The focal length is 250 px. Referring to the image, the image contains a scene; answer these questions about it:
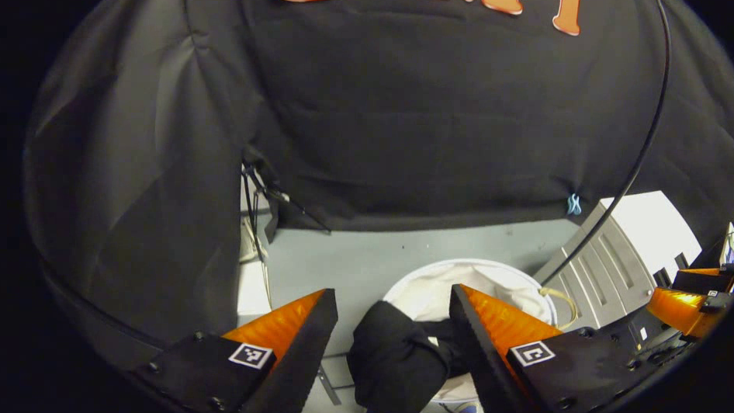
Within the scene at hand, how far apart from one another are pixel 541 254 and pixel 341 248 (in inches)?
37.24

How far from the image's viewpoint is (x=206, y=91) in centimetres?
56.9

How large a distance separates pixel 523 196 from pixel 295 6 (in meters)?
1.22

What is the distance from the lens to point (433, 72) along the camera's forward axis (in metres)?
0.60

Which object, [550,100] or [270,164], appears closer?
[550,100]

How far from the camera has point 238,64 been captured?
1.903 feet

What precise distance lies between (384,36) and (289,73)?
0.31m

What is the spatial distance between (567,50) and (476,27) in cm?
34.2

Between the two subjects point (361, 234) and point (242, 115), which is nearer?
point (242, 115)

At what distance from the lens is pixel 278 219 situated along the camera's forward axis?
1.11 m

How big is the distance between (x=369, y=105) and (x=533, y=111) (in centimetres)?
56.6

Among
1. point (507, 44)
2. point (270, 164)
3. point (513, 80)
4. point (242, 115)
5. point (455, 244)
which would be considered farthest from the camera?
point (455, 244)

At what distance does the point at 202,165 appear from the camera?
2.125 feet

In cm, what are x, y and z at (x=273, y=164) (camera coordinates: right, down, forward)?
(-36.7, -17.6, 90.6)

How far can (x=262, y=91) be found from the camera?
681 millimetres

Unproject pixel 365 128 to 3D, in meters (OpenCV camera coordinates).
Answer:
(-0.010, -0.285, 0.765)

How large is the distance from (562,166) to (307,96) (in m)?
1.06

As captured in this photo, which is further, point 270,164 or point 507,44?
point 270,164

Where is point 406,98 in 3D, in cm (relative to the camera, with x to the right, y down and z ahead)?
(11.6, -36.6, 67.4)

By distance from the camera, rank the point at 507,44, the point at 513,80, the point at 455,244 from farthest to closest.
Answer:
the point at 455,244 → the point at 513,80 → the point at 507,44

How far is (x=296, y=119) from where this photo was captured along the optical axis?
758mm

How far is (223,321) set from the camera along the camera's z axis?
689 millimetres

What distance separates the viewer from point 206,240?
0.69 m
